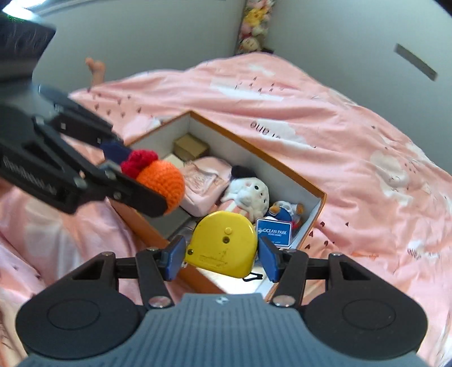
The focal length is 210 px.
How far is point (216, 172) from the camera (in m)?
0.347
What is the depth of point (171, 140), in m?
0.376
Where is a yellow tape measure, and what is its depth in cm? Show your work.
Location: (222, 244)
Endpoints: (192, 233), (256, 251)
Size in pixels = sqrt((256 - 192)**2 + (251 - 233)**2) = 66 px
Physical size ~ 4.1 cm
Depth = focal length * physical size / size in pixels = 210 * 4.1 / 66 = 13.0 cm
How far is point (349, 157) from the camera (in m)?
0.446
